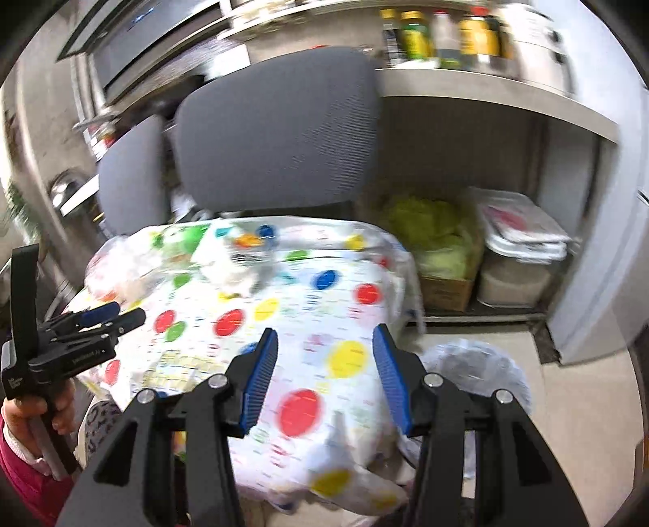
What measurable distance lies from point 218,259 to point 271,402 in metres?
0.23

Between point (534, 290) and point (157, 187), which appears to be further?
point (534, 290)

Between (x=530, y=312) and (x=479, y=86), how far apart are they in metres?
0.66

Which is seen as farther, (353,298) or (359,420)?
(353,298)

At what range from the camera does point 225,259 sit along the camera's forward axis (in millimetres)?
349

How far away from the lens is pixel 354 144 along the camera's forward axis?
311 mm

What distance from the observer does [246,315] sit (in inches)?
12.81

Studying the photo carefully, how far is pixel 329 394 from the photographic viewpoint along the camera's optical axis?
0.21 metres

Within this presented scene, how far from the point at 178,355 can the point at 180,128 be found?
0.41 m

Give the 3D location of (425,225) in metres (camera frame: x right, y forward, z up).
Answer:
(0.291, 0.668, 0.137)

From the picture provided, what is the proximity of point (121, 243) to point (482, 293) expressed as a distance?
0.94 metres

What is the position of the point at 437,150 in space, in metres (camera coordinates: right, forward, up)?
(0.378, 0.703, 0.413)

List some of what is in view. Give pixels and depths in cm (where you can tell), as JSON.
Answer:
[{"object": "white wrapper", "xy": [231, 271], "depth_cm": 34.8}, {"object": "clear bag", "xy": [474, 372]}, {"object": "lidded white tub", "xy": [518, 251], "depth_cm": 47.8}, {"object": "cloth", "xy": [308, 307], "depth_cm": 31.6}]

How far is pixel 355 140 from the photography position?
12.10 inches

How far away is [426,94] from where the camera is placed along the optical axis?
307 millimetres

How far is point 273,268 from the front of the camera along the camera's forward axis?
407mm

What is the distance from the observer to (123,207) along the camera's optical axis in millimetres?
495

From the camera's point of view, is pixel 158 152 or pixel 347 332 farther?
pixel 158 152
